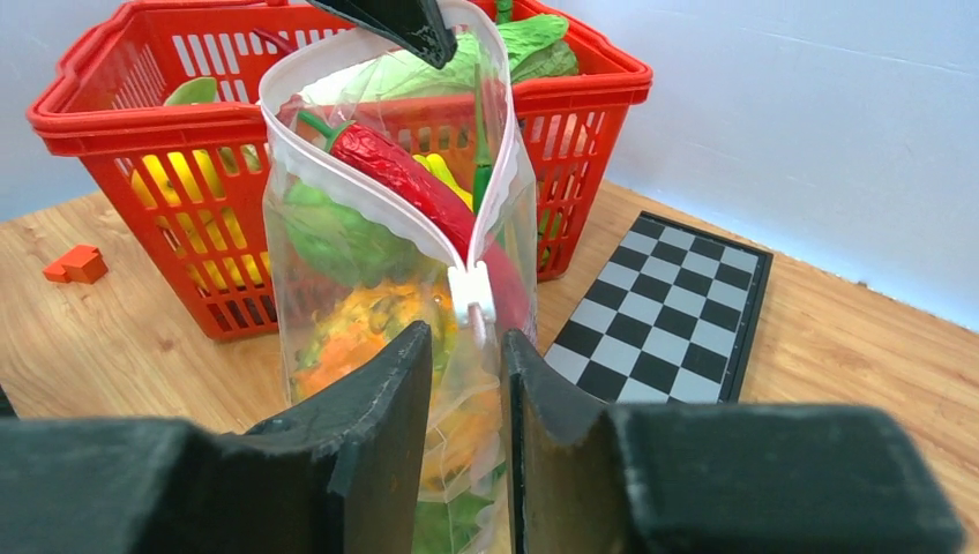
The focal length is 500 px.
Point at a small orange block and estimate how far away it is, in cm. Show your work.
Position in the image: (80, 266)
Endpoints: (59, 282), (100, 254)
Span in the image = √((100 - 59)² + (282 - 254)²) = 50 px
Actual span ≈ 5.2 cm
Distance = focal length × actual span / span in the image = 500 × 5.2 / 50 = 52.0 cm
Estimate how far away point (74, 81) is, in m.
0.342
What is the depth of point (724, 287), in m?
0.518
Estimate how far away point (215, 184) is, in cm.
35.9
